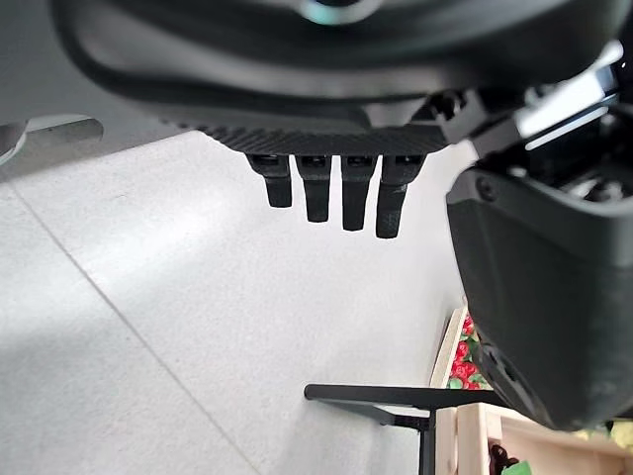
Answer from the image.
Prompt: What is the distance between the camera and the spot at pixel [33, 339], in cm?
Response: 36.4

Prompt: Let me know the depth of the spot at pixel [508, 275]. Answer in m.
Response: 0.066

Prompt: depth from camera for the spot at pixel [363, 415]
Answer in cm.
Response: 73.3

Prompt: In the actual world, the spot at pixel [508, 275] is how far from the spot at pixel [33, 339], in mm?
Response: 514

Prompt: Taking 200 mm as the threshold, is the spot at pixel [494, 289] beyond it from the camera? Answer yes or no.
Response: no

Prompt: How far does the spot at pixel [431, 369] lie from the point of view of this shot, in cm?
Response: 100.8

